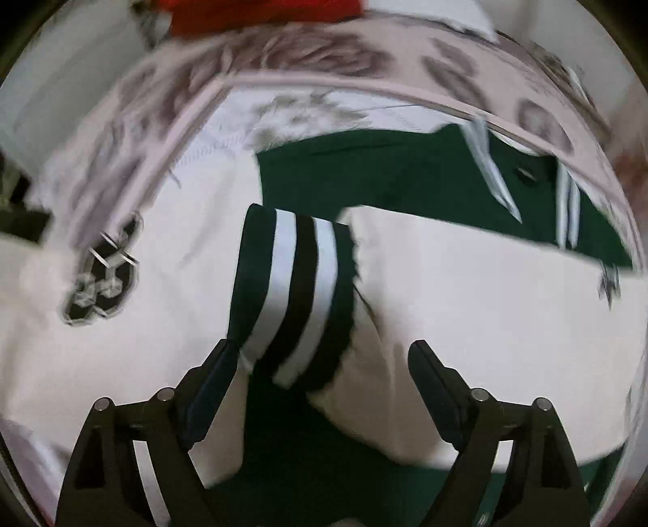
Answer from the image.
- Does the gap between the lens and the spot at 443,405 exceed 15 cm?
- no
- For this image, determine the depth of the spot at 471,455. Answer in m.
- about 0.044 m
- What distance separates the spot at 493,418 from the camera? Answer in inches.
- about 2.2 in
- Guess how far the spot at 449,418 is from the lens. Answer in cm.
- about 6.7 cm
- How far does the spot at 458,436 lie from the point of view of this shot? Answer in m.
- about 0.059 m
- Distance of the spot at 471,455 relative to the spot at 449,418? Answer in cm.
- about 2.3 cm
